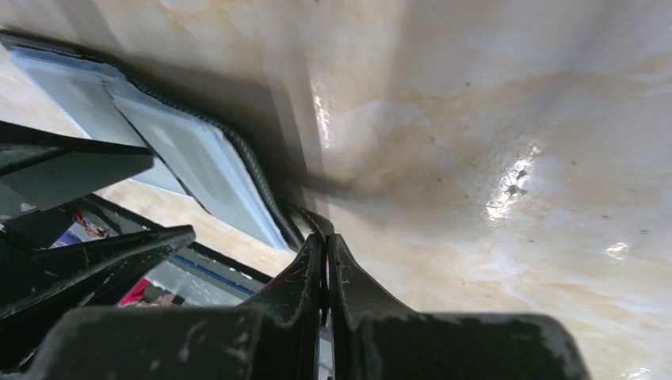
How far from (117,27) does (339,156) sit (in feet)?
0.307

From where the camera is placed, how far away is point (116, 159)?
164 mm

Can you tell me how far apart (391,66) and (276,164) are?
0.257 feet

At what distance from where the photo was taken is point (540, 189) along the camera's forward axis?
0.318ft

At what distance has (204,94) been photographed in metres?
0.133

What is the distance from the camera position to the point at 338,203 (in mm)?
155

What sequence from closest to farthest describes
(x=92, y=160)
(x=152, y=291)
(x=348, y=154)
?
(x=348, y=154)
(x=92, y=160)
(x=152, y=291)

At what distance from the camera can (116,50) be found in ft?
0.443

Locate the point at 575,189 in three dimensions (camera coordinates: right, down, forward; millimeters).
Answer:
(65, -1, 92)

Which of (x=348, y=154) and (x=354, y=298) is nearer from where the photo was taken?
(x=354, y=298)

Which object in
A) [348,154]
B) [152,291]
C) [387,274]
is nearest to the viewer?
[348,154]

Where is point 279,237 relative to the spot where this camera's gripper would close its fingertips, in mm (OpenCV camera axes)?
(-24, 2, 22)

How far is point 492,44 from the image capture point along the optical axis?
7.2cm

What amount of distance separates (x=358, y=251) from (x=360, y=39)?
0.405ft

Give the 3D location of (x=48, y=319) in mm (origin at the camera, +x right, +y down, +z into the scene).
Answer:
(-109, 48, 129)

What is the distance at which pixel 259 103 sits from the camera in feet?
0.402

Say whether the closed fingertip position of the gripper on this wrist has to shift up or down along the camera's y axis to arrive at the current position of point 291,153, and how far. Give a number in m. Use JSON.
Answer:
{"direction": "up", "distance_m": 0.036}

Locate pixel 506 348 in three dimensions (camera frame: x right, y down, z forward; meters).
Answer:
(0.016, 0.014, 0.031)

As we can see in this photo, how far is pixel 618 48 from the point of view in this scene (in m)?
0.063

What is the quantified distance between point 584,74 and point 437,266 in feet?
0.360

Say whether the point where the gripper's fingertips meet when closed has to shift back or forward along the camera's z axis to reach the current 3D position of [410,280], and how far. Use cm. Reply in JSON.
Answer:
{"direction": "forward", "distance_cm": 3.8}

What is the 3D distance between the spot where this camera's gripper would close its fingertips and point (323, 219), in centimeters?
2.6

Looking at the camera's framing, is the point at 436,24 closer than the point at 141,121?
Yes

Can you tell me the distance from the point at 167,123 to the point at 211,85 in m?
0.021

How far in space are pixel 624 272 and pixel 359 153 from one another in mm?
94

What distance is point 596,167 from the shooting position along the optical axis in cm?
8.4

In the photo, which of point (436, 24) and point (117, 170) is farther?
point (117, 170)
